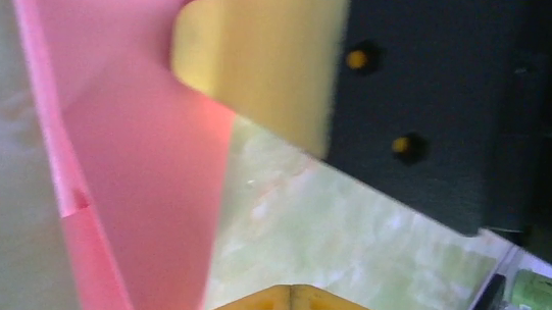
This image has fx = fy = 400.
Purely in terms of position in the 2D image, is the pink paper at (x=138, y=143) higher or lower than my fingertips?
higher
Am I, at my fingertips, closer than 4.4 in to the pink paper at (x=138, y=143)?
yes
